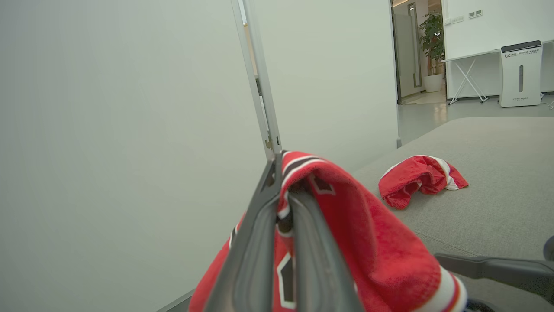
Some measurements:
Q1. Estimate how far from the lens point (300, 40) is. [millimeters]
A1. I'd say 880 millimeters.

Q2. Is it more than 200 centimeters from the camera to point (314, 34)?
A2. Nope

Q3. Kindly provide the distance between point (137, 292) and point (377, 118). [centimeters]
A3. Straight line: 132.7 centimeters.

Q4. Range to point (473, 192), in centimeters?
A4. Its depth is about 46.3 centimeters.

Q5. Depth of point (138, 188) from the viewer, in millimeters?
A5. Around 609 millimeters.

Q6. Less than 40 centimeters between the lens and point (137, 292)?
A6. Nope

